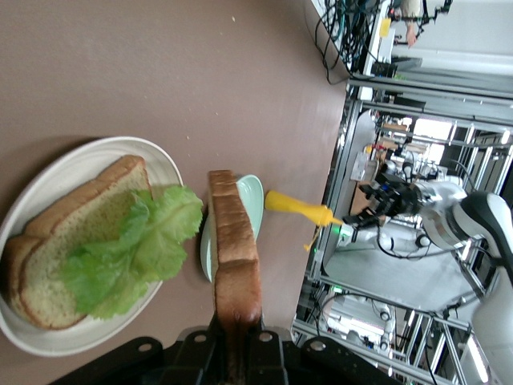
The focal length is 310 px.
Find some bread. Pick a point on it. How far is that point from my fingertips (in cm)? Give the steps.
Where the fingertips would meet: at (239, 313), depth ≈ 16.4 cm
Bread: at (88, 214), depth ≈ 26.4 cm
Ahead = object depth − fingertip depth = 26.4 − 16.4 = 10.0 cm
Right of the fingertips ≈ -13.6 cm
Down from the fingertips ≈ -4.6 cm
Straight-line distance = √(ahead² + right² + down²) = √(10.0² + (-13.6)² + (-4.6)²) = 17.5 cm
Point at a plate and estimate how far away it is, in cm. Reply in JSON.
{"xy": [81, 164], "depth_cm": 25.9}
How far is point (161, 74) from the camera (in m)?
0.327
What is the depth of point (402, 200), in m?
0.688
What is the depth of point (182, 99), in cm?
36.9
